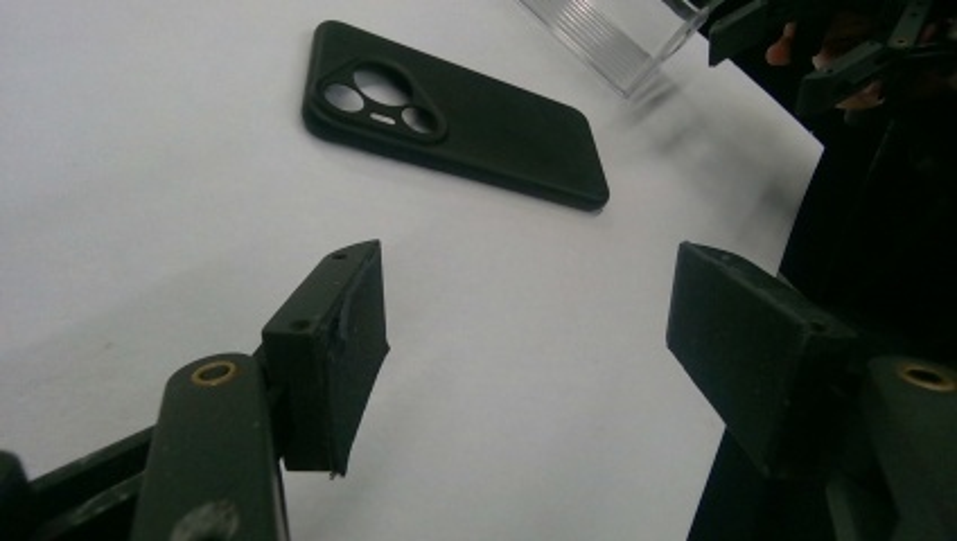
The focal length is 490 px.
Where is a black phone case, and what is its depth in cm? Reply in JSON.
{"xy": [477, 129], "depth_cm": 25.1}
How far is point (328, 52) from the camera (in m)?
0.229
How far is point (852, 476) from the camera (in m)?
0.068
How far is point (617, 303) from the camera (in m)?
0.245
